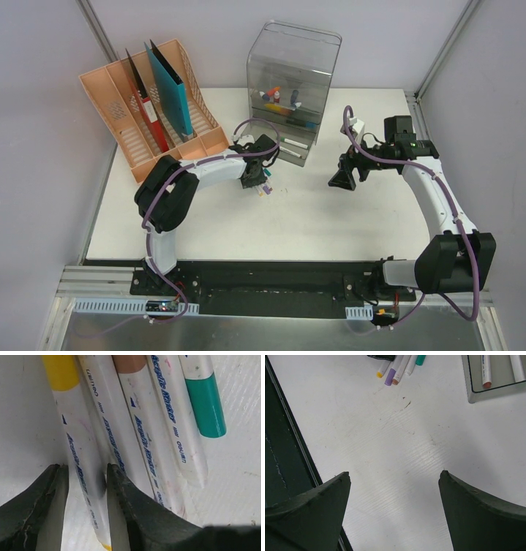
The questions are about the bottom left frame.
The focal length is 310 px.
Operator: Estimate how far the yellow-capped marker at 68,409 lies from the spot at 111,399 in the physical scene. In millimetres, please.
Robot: 19 millimetres
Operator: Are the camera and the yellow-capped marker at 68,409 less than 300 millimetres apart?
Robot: yes
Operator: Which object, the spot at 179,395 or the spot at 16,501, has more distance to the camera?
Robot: the spot at 179,395
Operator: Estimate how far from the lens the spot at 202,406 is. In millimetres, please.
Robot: 141 millimetres
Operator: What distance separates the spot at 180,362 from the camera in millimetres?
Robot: 132 millimetres
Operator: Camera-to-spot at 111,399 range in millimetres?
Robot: 130 millimetres
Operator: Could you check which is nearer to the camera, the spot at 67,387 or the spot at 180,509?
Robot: the spot at 67,387
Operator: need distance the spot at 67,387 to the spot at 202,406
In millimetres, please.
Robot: 61 millimetres
